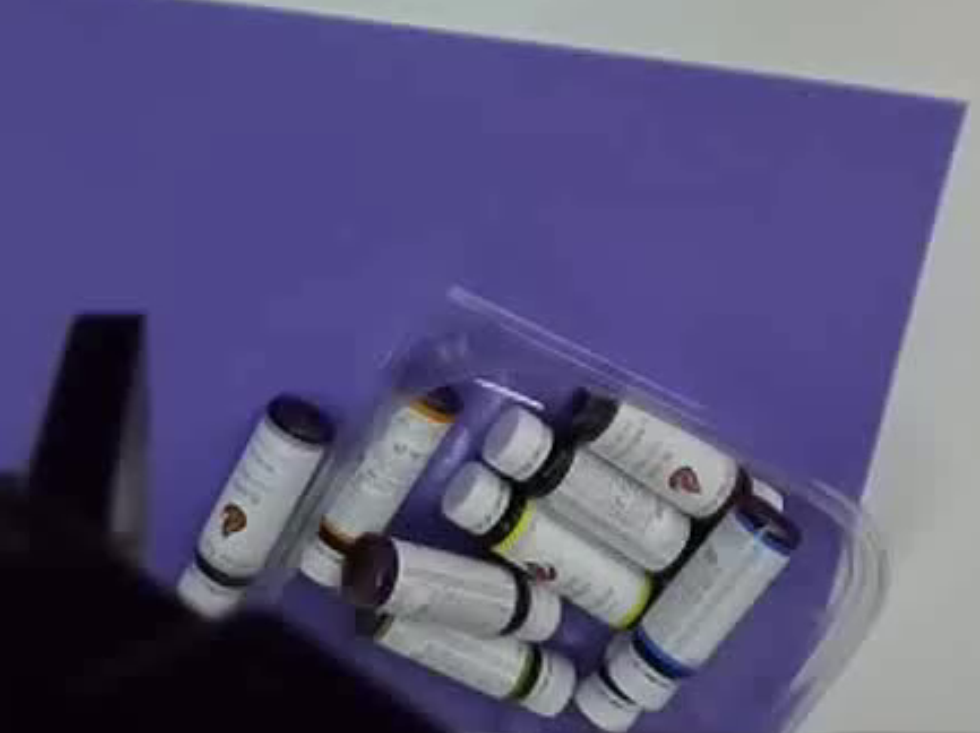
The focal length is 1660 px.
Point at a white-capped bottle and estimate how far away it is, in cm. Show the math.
Pixel: (528, 541)
Endpoints: (448, 483), (642, 613)
Span in pixels = sqrt((642 - 448)^2 + (613 - 483)^2) = 234 px
Real span ≈ 7.9 cm
Distance from the camera = focal length * real span / span in pixels = 1660 * 7.9 / 234 = 56.0 cm
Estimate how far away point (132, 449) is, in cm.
13.9
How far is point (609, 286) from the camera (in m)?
0.550
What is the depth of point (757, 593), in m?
0.553
